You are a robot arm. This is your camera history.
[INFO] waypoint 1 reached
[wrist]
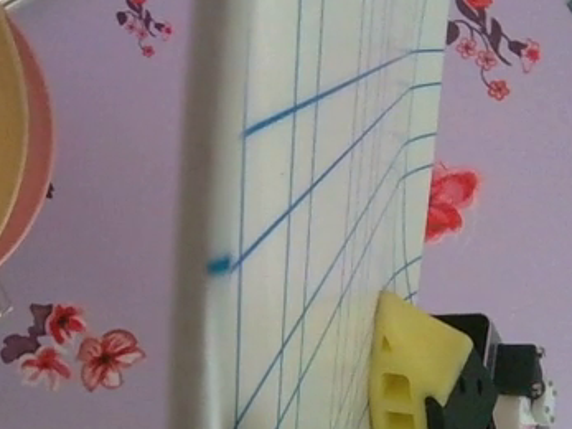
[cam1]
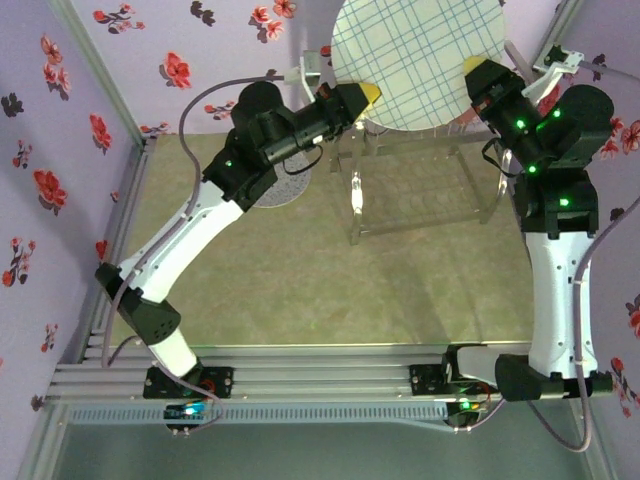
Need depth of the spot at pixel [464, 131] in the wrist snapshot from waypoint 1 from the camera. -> 65.7 centimeters, roughly.
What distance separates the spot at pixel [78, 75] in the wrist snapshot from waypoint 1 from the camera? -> The spot at pixel [78, 75] in the wrist snapshot from waypoint 1 sits about 65.4 centimeters away.
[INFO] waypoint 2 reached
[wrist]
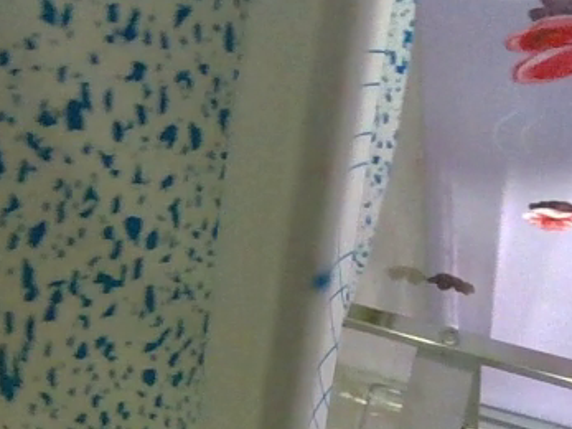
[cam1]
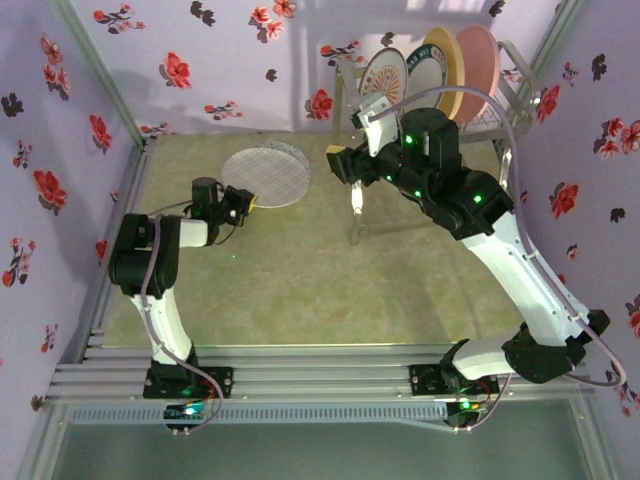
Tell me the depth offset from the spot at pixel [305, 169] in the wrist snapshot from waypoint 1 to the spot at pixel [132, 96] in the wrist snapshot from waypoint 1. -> 55.7 centimeters.
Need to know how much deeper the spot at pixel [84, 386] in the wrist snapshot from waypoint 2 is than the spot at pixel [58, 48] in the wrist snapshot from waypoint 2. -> Around 2.1 centimeters, I think.
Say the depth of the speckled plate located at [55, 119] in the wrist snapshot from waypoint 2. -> Close to 10.8 centimeters.
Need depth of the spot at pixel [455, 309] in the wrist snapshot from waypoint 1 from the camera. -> Somewhere near 63.5 centimeters.
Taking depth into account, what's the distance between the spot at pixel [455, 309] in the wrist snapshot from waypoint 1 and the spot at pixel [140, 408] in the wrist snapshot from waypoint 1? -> Just about 31.9 centimeters.
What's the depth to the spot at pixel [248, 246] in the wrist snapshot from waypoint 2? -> Somewhere near 5.5 centimeters.
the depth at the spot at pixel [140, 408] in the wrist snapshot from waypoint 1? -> I'd estimate 61.5 centimeters.
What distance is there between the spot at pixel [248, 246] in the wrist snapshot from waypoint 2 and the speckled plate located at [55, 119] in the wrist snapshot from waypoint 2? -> I get 6.7 centimeters.
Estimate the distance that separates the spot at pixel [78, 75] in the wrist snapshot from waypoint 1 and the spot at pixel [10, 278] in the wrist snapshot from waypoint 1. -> 21.9 centimeters or so.
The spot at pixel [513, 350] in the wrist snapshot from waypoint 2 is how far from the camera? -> The spot at pixel [513, 350] in the wrist snapshot from waypoint 2 sits about 32.0 centimeters away.
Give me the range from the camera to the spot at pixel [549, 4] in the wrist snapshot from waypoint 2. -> Roughly 36.1 centimeters from the viewpoint.
